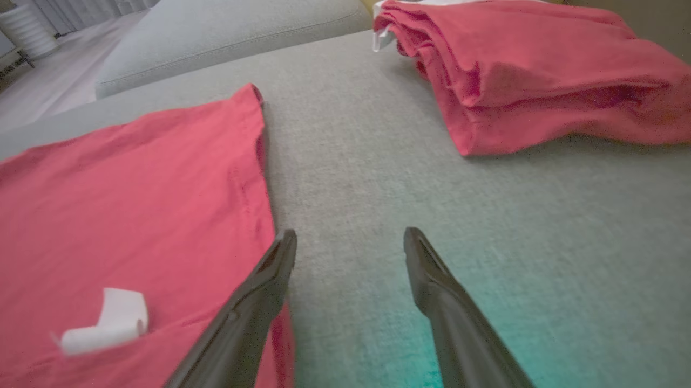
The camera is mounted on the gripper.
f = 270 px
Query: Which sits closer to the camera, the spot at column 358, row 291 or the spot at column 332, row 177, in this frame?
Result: The spot at column 358, row 291.
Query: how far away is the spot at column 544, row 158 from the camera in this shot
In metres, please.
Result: Approx. 0.134 meters.
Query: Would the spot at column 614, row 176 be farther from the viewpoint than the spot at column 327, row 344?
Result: Yes.
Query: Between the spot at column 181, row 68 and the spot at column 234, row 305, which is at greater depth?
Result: The spot at column 181, row 68.
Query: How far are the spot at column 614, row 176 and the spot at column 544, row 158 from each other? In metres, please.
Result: Approx. 0.032 meters.
